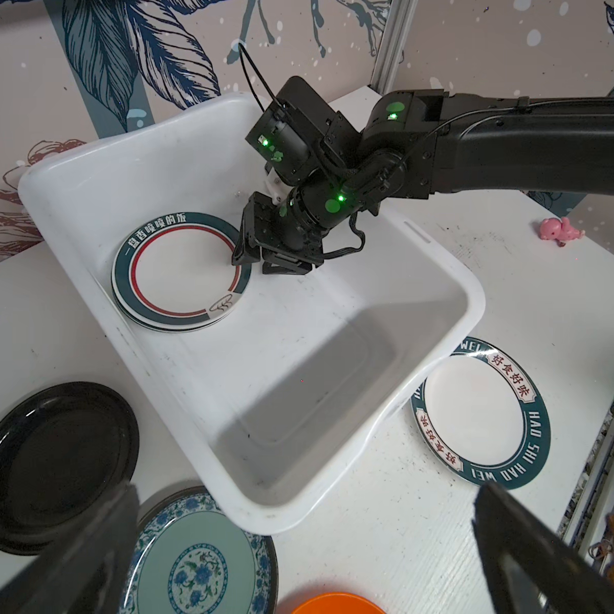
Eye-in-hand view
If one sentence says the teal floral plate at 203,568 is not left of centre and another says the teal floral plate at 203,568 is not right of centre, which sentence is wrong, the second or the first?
the first
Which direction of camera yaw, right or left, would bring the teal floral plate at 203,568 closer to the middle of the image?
left
